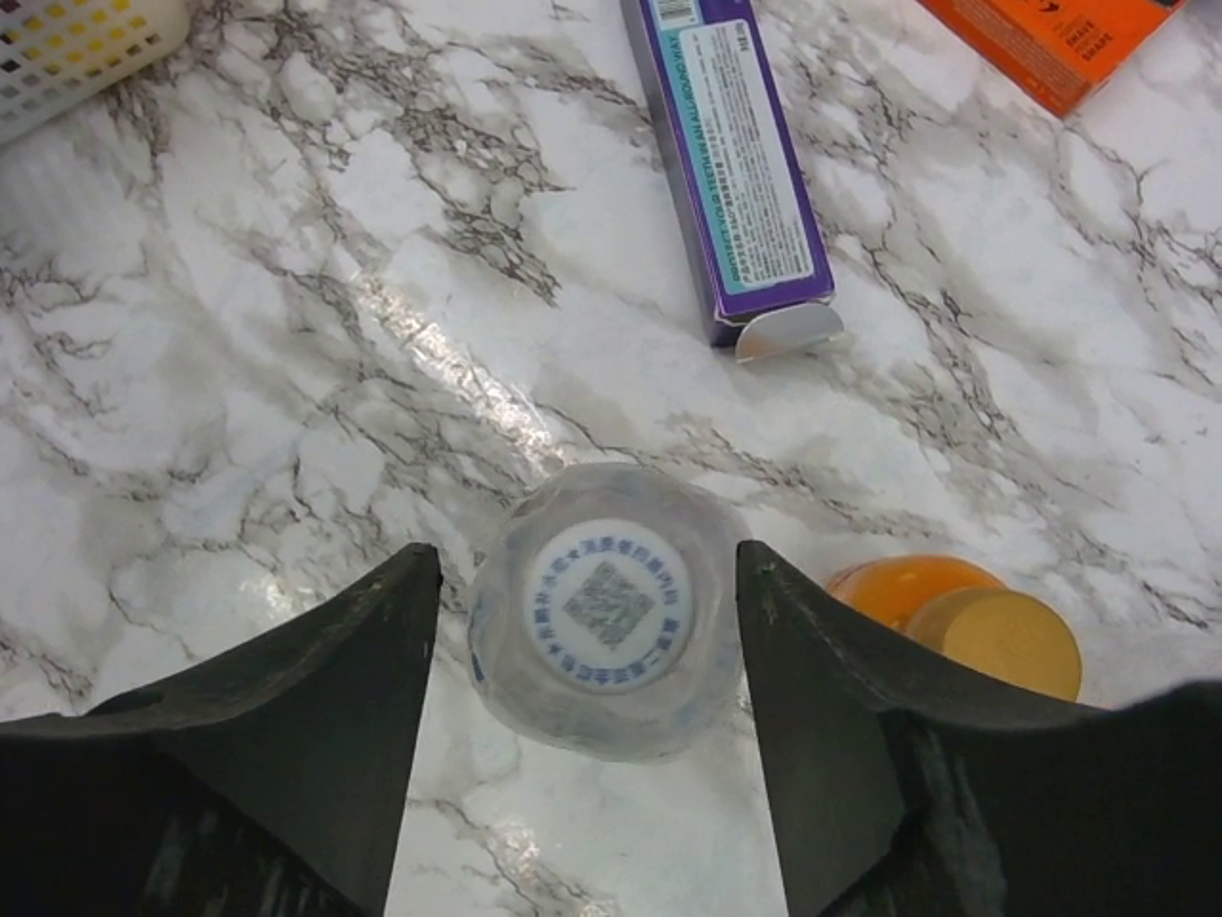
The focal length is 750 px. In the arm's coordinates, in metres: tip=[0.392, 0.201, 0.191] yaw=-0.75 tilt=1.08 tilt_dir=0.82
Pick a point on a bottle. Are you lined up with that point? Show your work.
Bottle: at (604, 619)
Going straight down, the gripper lands at: (585, 561)
Error right in the picture ≈ 0.004 m
Error up in the picture ≈ -0.011 m
Picture right, in the arm's axes = (cos(yaw), sin(yaw)) = (cos(-0.75), sin(-0.75)) = (0.732, -0.682)
Picture up, in the arm's axes = (-sin(yaw), cos(yaw)) = (0.682, 0.732)
Move = error right · picture right + error up · picture up = 0.004 · (0.732, -0.682) + (-0.011) · (0.682, 0.732) = (-0.005, -0.011) m
Goal = tip + move = (0.392, 0.201) + (-0.005, -0.011) = (0.387, 0.190) m
Length of the move = √((-0.005)² + (-0.011)²) = 0.012 m
Lined up (within 0.02 m)? 0.012 < 0.02, so yes
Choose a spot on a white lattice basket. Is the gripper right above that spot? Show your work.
White lattice basket: at (65, 48)
Going straight down, the gripper lands at: (585, 561)
Error right in the picture ≈ -0.230 m
Error up in the picture ≈ 0.234 m
Picture right, in the arm's axes = (cos(yaw), sin(yaw)) = (cos(-0.75), sin(-0.75)) = (0.732, -0.682)
Picture up, in the arm's axes = (-sin(yaw), cos(yaw)) = (0.682, 0.732)
Move = error right · picture right + error up · picture up = -0.230 · (0.732, -0.682) + 0.234 · (0.682, 0.732) = (-0.009, 0.328) m
Goal = tip + move = (0.392, 0.201) + (-0.009, 0.328) = (0.383, 0.529) m
Length of the move = √((-0.009)² + 0.328²) = 0.328 m
Lined up (within 0.02 m)? 0.328 ≥ 0.02, so no
